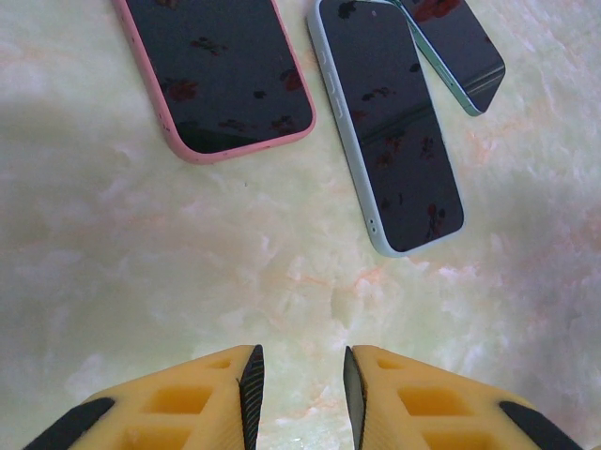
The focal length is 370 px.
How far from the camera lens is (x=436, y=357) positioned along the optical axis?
0.689 feet

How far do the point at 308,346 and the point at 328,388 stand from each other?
22 mm

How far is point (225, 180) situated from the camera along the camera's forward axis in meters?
0.166

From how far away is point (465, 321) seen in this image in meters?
0.228

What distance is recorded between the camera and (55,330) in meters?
0.124

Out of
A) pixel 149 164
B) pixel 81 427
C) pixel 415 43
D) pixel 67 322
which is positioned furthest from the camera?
pixel 415 43

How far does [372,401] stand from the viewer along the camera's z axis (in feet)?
0.214

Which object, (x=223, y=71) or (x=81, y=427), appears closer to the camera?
(x=81, y=427)

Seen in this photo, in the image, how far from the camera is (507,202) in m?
0.276

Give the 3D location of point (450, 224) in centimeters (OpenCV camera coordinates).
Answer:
(9.0, 0.0, 22.1)

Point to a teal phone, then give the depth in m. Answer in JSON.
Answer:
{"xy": [460, 47], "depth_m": 0.267}

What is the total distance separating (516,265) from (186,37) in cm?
25.9

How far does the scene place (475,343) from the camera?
0.752ft

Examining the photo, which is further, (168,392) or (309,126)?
(309,126)

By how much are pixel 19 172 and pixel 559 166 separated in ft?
1.276

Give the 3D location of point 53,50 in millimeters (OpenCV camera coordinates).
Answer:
(-94, -67, 140)

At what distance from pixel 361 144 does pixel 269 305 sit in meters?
0.096

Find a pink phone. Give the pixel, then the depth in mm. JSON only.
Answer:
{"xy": [221, 75], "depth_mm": 162}

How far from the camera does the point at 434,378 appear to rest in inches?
2.80
